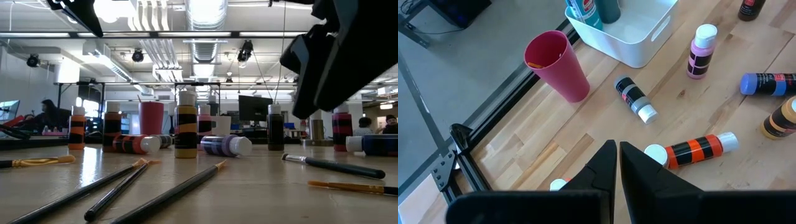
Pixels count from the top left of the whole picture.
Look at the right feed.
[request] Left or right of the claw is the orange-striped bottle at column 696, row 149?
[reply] Right.
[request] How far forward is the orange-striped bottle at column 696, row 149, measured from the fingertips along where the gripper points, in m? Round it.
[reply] 0.15m.
